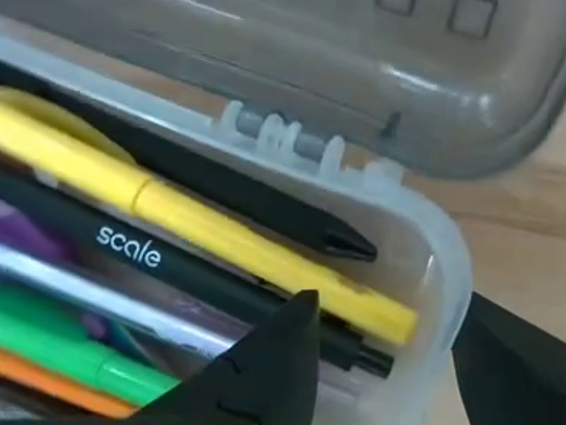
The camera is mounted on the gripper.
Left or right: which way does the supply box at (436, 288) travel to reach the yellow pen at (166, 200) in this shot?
left

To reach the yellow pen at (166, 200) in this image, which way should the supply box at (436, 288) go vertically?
up

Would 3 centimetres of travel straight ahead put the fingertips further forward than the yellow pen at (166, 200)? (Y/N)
Y

